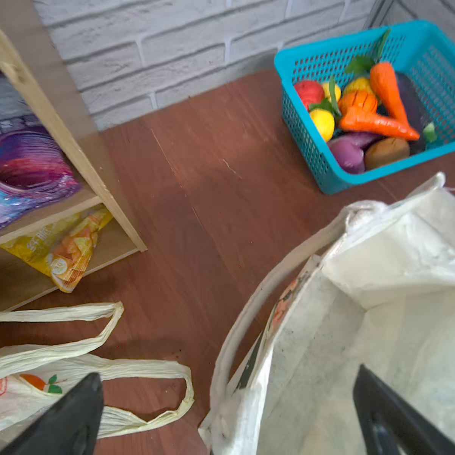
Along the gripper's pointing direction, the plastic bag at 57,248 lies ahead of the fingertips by 10 inches.
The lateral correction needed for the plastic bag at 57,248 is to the left.
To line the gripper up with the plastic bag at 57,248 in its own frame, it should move 10 inches left and 4 inches down.
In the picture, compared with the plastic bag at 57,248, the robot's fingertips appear lower.
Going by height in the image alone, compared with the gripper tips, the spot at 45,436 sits lower.
